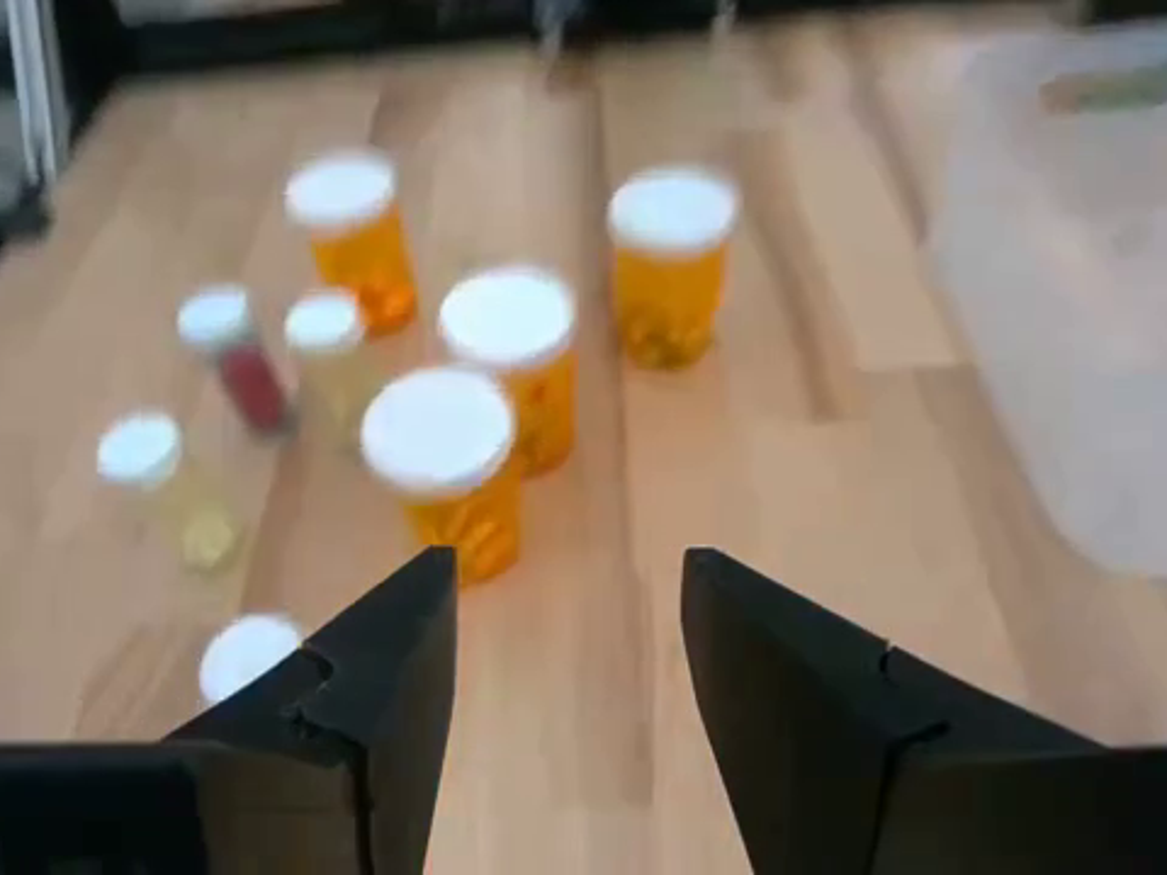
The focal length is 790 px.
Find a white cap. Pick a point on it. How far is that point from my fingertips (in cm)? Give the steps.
Where the fingertips would meet: at (580, 577), depth ≈ 10.9 cm
White cap: at (438, 433), depth ≈ 23.1 cm
Forward = object depth - fingertip depth = 23.1 - 10.9 = 12.2 cm
Right of the fingertips ≈ -3.0 cm
Down from the fingertips ≈ -2.1 cm
Distance = √(forward² + right² + down²) = √(12.2² + (-3.0)² + (-2.1)²) = 12.7 cm
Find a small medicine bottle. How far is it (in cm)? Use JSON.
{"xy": [139, 458], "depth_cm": 24.6}
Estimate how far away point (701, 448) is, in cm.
29.7
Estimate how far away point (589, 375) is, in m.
0.33
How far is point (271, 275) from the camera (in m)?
0.39
